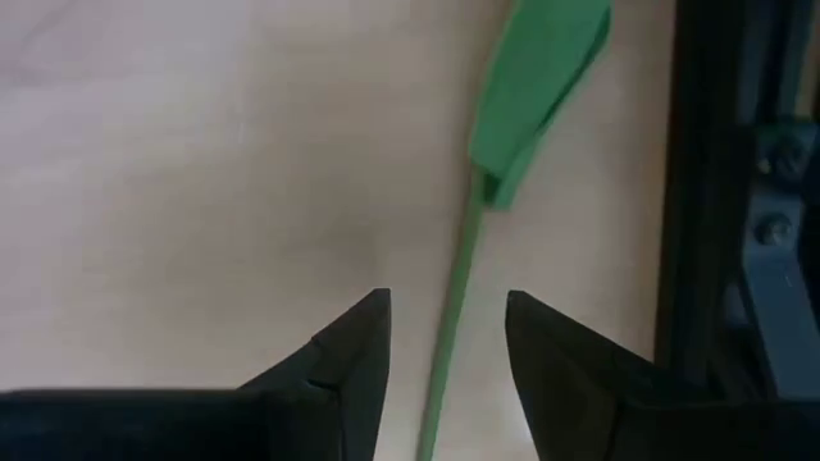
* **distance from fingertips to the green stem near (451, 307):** 20 millimetres
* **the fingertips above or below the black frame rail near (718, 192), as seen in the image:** below
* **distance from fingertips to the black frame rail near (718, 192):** 87 millimetres
